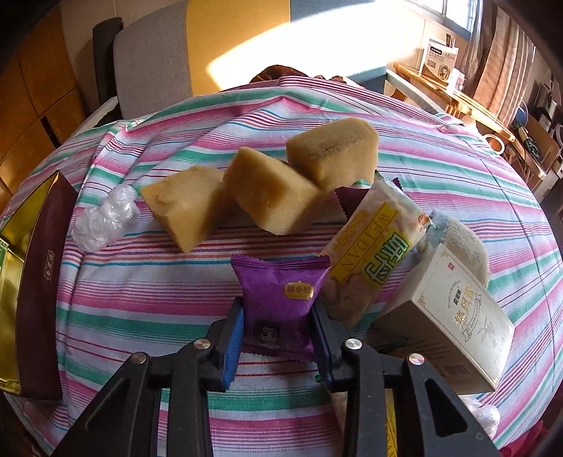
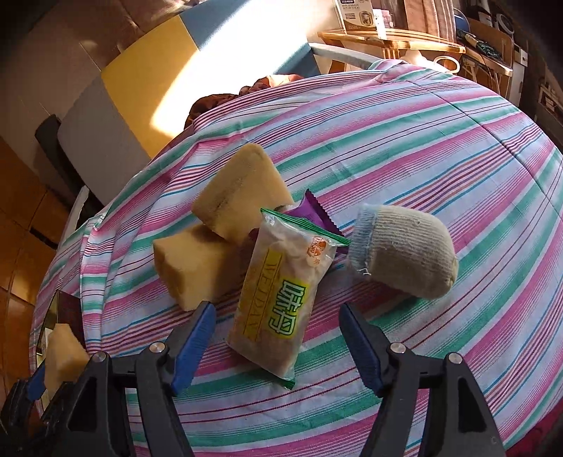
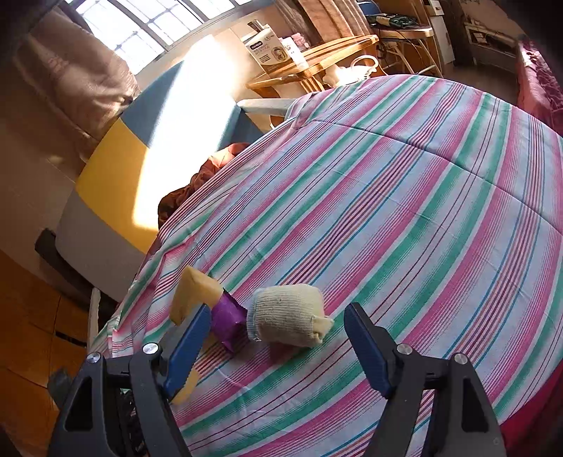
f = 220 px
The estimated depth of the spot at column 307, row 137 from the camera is 35.9 cm.
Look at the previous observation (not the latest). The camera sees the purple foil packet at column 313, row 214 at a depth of 15.5 cm.
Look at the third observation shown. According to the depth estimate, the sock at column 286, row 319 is 17.0 cm from the camera.
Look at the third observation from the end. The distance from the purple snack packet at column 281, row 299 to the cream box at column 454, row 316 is 9.6 cm.
